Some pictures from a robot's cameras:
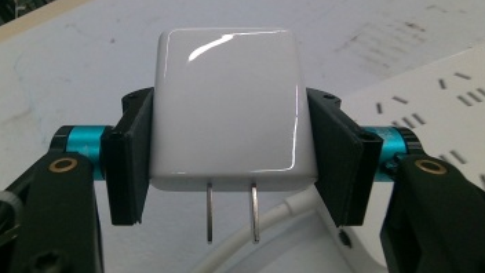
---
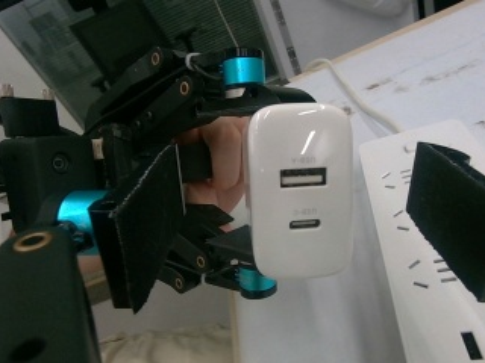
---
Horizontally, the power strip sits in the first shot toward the right.
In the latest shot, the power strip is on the right.
